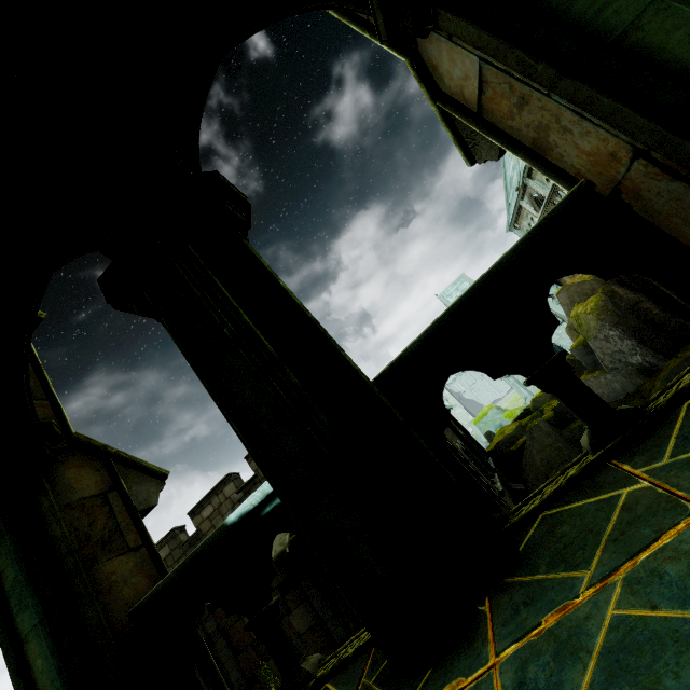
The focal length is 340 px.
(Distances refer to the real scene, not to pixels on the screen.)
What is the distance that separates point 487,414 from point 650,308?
43.8ft

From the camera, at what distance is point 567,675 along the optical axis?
1.06 metres

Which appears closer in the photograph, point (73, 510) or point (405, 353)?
point (405, 353)

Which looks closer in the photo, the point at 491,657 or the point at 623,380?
the point at 491,657

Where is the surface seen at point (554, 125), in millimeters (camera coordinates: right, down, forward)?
(1493, -1563, 2457)

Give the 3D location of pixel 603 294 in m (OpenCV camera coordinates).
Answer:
(10.87, -2.11, 14.52)

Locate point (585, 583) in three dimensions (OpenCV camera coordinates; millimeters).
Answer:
(917, 908, 1312)

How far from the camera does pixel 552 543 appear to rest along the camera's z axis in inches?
67.5

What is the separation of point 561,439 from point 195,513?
1682 cm

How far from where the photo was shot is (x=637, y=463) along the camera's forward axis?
5.80ft

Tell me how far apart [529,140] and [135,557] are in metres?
5.25

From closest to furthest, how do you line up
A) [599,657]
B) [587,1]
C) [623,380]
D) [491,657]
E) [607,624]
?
[599,657], [607,624], [491,657], [587,1], [623,380]

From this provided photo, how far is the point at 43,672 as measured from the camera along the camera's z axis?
8.96 feet

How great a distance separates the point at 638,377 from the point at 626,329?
1920 mm

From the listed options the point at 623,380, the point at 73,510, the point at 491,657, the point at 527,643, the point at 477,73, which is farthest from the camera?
the point at 623,380

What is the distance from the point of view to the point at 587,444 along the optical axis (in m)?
2.20

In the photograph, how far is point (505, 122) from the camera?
2830 mm

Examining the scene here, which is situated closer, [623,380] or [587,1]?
[587,1]

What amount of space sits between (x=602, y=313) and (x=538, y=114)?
548 inches

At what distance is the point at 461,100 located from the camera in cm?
305

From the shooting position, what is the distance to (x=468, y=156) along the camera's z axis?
3.52 meters

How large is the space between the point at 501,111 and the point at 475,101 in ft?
0.92

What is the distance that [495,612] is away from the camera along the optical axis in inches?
62.6
